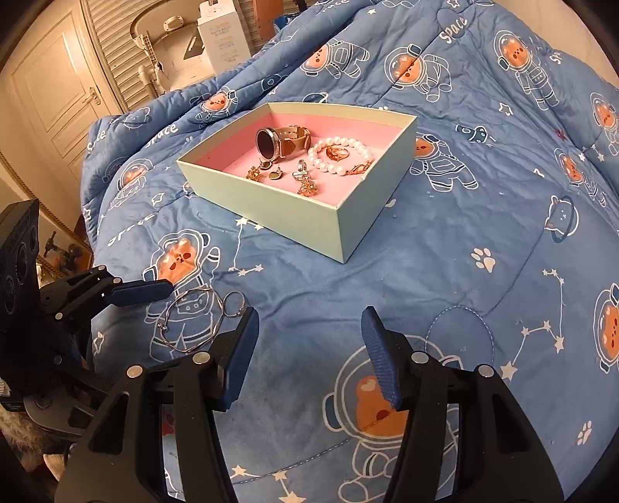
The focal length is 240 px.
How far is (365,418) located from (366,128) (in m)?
0.250

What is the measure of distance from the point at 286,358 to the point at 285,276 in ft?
0.183

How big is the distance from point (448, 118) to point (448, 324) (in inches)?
11.35

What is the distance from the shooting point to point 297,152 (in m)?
0.255

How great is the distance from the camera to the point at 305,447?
0.308 feet

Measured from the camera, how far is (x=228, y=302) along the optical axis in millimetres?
154

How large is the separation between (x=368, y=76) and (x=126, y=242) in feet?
1.322

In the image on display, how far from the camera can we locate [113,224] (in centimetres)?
23.9

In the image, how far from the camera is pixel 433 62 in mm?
230

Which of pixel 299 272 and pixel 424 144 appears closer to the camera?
pixel 299 272

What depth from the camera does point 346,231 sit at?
138 millimetres

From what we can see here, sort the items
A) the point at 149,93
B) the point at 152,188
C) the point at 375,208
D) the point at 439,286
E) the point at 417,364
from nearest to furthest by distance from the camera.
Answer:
the point at 417,364 < the point at 439,286 < the point at 375,208 < the point at 152,188 < the point at 149,93

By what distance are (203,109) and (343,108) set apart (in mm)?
278

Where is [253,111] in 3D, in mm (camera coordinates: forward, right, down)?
(261, -70, -176)

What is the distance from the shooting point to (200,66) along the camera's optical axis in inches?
36.44

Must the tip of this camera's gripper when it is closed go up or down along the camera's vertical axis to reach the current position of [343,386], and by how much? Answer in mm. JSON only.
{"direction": "down", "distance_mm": 38}

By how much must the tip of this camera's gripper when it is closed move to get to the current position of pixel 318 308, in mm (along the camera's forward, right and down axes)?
(13, 5, -1)

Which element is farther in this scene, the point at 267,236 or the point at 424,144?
the point at 424,144

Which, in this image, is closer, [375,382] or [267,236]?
[375,382]

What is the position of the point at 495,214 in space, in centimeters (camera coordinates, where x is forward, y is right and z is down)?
(15.6, 15.9, -3.0)

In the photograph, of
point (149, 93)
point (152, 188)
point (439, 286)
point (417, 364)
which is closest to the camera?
point (417, 364)

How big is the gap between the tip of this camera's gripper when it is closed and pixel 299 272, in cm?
3.8

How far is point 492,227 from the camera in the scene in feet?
0.491

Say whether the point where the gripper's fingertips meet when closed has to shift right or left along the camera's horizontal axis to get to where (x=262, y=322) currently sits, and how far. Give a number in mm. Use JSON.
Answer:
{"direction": "left", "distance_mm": 30}

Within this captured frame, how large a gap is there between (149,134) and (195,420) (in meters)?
0.465

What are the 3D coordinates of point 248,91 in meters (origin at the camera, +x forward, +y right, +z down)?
(0.342, -0.105, -0.277)

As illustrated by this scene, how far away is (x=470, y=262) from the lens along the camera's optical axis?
0.458ft
